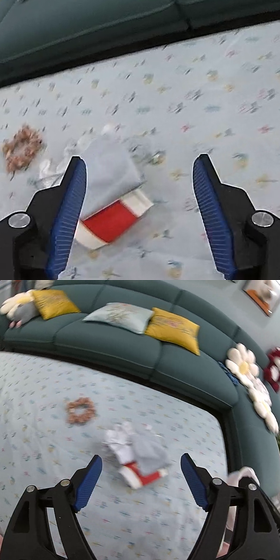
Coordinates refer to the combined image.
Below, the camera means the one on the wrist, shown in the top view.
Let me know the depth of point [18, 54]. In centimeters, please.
approx. 95.4 cm
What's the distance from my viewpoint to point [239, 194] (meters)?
approx. 0.095 m
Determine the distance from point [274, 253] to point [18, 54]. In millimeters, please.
approx. 1056 mm
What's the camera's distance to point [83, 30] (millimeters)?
approx. 850 mm
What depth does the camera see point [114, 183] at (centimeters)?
approx. 29.9 cm
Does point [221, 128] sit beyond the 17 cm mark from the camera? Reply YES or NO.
YES
